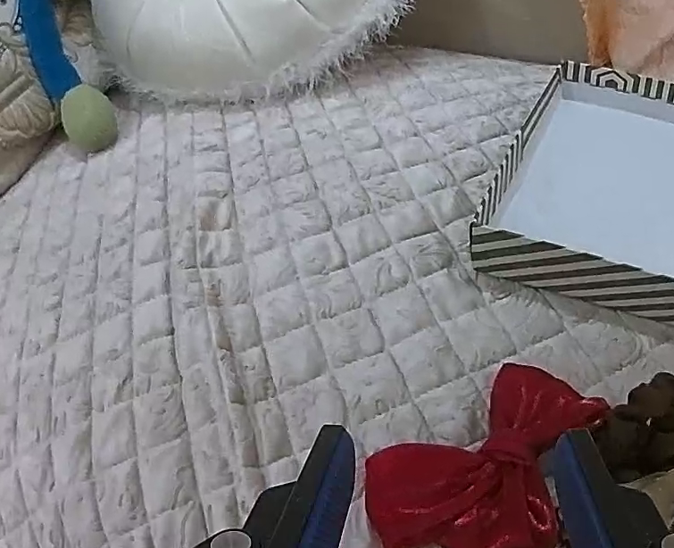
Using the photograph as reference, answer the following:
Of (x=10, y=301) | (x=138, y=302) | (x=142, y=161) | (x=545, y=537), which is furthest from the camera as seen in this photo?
(x=142, y=161)

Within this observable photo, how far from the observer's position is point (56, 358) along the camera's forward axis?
0.33m

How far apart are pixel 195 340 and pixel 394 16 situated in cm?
32.1

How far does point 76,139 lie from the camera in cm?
50.5

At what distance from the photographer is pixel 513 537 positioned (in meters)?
0.17

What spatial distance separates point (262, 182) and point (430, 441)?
0.804ft

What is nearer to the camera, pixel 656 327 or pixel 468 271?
pixel 656 327

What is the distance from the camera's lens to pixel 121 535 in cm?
23.8

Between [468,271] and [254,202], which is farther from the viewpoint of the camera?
[254,202]

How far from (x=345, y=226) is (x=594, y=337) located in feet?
0.56

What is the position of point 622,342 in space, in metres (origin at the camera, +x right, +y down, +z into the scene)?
(0.146, 0.034, 0.254)

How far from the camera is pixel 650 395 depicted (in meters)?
0.18

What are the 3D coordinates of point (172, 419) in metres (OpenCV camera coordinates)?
(-0.089, 0.073, 0.274)

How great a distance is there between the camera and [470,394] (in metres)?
0.25

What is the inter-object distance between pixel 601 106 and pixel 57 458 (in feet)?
1.54

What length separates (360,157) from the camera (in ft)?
1.35

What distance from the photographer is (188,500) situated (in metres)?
0.24

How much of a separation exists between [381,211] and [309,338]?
4.36 inches

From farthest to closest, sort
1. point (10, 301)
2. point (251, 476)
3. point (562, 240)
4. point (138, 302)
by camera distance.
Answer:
point (10, 301)
point (138, 302)
point (562, 240)
point (251, 476)

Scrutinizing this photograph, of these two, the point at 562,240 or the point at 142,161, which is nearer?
the point at 562,240

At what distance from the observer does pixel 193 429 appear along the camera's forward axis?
26.7 cm

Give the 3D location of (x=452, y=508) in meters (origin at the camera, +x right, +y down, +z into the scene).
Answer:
(0.041, 0.089, 0.193)

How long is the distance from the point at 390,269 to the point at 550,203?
11.4 centimetres
